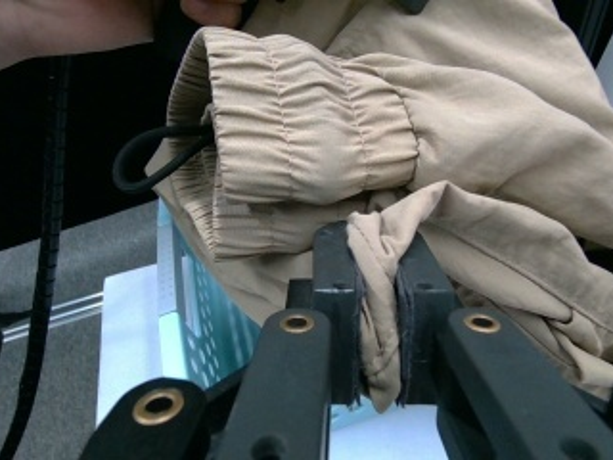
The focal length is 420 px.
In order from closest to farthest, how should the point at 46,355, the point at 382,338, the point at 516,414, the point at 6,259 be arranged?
the point at 516,414 → the point at 382,338 → the point at 46,355 → the point at 6,259

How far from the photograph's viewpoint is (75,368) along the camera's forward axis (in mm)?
1076

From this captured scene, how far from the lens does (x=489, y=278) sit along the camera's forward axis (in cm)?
11.0

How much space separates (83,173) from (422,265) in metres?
1.281

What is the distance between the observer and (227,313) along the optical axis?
32.2 centimetres

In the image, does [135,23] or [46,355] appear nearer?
[135,23]

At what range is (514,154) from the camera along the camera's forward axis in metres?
0.104

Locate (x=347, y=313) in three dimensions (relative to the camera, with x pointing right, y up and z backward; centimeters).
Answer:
(0.8, -1.6, -7.7)

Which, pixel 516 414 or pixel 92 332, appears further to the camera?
pixel 92 332

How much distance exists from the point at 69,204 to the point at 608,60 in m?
1.775

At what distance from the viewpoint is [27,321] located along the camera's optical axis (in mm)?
1198

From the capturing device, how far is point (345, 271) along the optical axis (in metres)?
0.084

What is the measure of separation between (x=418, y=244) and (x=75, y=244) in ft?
5.168

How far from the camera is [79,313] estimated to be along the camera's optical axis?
3.983 ft

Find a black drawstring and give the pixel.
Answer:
(146, 156)

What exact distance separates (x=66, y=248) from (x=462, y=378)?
1611 mm

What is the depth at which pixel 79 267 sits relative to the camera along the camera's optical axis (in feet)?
4.453

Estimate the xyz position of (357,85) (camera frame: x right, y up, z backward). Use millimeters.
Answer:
(14, 40, -115)

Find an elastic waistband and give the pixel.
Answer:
[305,125]
